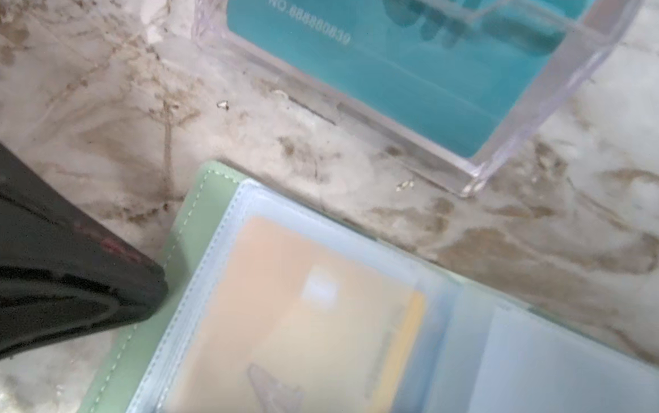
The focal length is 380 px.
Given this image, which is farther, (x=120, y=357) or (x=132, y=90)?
(x=132, y=90)

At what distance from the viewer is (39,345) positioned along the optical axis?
8.0 centimetres

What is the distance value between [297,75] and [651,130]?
0.112m

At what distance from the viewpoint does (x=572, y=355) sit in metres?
0.114

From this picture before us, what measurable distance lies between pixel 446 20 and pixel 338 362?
0.285 ft

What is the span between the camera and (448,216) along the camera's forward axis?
128mm

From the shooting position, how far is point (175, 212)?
0.114 meters

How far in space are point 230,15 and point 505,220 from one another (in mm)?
104

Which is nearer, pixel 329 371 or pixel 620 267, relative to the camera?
pixel 329 371

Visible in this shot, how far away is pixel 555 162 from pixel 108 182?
142 millimetres

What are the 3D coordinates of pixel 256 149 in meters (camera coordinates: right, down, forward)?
(-0.025, -0.017, 0.124)

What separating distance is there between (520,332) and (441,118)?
58mm

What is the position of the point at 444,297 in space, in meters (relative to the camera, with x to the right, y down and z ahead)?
(0.029, 0.023, 0.111)

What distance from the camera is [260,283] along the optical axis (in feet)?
0.339

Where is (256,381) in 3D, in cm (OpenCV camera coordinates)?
(-2.0, 4.3, 9.6)

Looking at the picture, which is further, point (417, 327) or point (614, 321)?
point (614, 321)

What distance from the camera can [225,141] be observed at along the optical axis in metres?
0.123

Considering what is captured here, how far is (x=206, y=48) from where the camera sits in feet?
0.422

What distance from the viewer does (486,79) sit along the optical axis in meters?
0.112

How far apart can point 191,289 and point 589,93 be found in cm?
14.0

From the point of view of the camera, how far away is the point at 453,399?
0.342 ft
